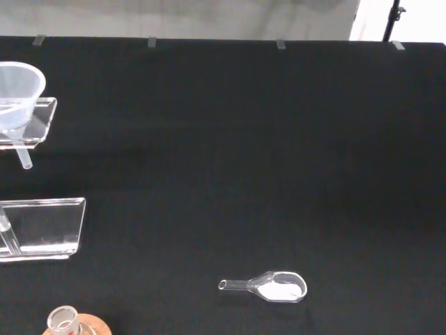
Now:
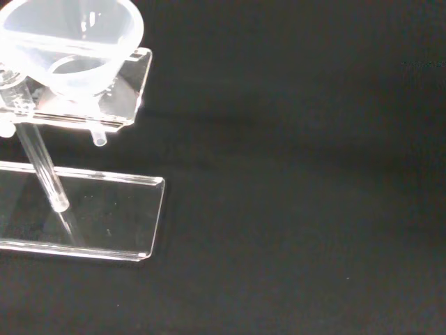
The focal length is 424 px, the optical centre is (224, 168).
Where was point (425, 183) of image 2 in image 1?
[281, 179]
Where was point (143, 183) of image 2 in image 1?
[68, 204]
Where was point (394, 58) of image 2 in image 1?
[260, 98]
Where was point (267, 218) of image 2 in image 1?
[165, 216]
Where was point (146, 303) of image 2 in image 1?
[74, 283]
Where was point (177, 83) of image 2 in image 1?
[94, 132]
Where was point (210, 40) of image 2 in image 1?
[120, 99]
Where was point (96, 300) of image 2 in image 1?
[36, 287]
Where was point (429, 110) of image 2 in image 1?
[285, 130]
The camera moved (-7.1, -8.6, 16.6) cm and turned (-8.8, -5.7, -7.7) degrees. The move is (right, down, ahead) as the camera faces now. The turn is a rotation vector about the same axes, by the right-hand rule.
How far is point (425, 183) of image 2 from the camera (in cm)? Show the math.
Match in image 1: (281, 179)
Lens distortion: small
Corrected for the turn = (281, 179) rotated by (8.8, 5.7, 7.7) degrees = (328, 124)
Disparity in x = 328 - 425 = -97 px
Pixels from centre = 328 - 224 = 104 px
Depth = (focal length × move right - pixels from centre × move ahead) / disparity = (424 × (-7.1) - 104 × 16.6) / (-97) = (-3010.4 - 1726.4) / (-97) = -4736.8 / (-97) = 48.8 cm
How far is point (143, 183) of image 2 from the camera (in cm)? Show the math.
Match in image 1: (68, 204)
Lens distortion: small
Corrected for the turn = (68, 204) rotated by (8.8, 5.7, 7.7) degrees = (115, 121)
Disparity in y = 121 - 183 = -62 px
Pixels from centre = 121 - 168 = -47 px
Depth = (focal length × move down - pixels from centre × move ahead) / disparity = (424 × (-8.6) - (-47) × 16.6) / (-62) = (-3646.4 - (-780.2)) / (-62) = -2866.2 / (-62) = 46.2 cm
